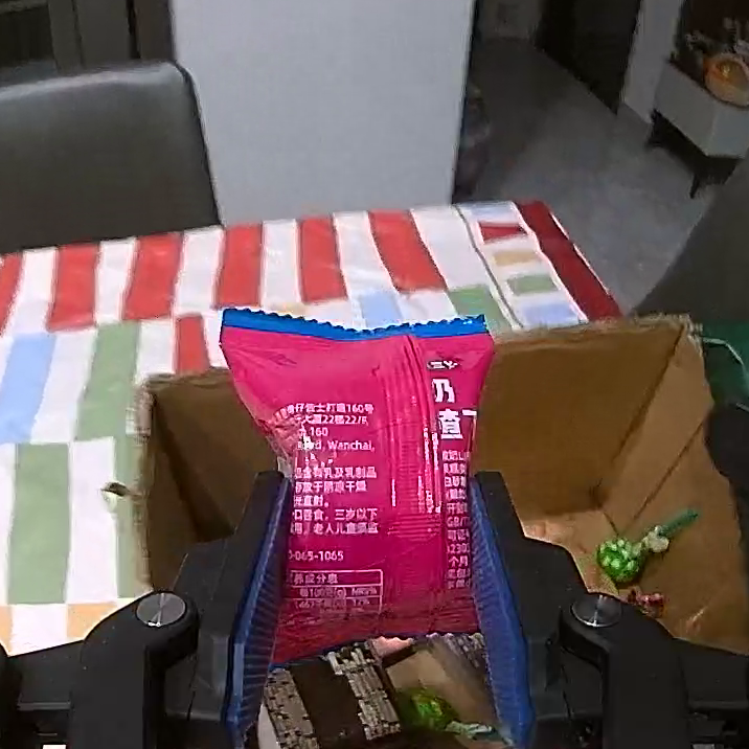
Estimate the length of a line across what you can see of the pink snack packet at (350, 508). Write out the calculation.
Real span ≈ 6.1 cm
Edges: (346, 642), (357, 330)
Span in the image = √((357 - 346)² + (642 - 330)²) = 312 px
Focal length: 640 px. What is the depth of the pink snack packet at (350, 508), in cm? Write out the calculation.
Depth = focal length × real span / span in the image = 640 × 6.1 / 312 = 12.5 cm
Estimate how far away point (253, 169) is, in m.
1.344
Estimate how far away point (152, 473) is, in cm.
20.4
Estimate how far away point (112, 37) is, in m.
1.188
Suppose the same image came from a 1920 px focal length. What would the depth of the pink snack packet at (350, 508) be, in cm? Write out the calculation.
Depth = focal length × real span / span in the image = 1920 × 6.1 / 312 = 37.5 cm
